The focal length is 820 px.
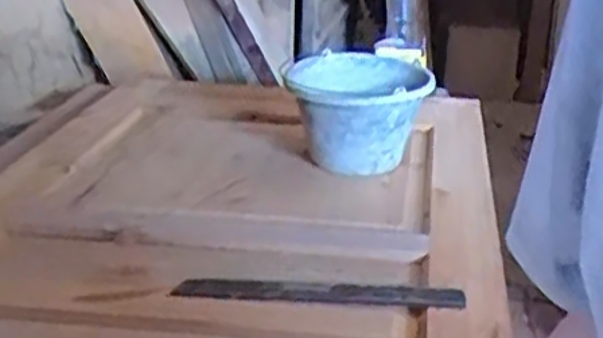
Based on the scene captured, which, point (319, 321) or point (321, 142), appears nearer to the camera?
point (319, 321)

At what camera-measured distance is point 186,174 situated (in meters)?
1.452

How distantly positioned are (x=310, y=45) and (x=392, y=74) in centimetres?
144.6

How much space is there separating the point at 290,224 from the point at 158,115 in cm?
67.2

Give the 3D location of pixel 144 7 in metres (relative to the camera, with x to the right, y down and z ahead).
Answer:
(-0.503, -0.519, 2.689)

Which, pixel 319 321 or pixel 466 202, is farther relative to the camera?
pixel 466 202

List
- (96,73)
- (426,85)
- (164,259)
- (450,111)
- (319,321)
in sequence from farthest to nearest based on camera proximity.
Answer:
(96,73) > (450,111) > (426,85) > (164,259) > (319,321)

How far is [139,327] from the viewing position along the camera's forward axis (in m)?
0.983

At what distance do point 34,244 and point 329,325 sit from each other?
1.498 feet

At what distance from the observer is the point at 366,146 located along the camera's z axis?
138.8cm

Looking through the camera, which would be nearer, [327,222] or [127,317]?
[127,317]

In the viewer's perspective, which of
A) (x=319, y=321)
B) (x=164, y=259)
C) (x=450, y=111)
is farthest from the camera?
(x=450, y=111)

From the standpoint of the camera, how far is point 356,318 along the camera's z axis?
3.288 ft

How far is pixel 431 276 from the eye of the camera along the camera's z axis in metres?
1.090

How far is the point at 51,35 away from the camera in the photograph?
239.0 centimetres

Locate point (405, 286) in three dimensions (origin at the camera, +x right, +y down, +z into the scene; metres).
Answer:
(0.139, 0.156, 1.074)

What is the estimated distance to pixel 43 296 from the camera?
1.044 m

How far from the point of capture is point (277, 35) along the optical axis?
2680mm

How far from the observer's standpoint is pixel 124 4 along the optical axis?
281.3 cm

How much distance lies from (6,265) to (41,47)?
1.283 metres

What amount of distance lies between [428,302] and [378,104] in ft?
1.494

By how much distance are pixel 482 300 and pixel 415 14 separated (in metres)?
1.788

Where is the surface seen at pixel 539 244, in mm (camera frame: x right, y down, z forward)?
(128, 41, 432)
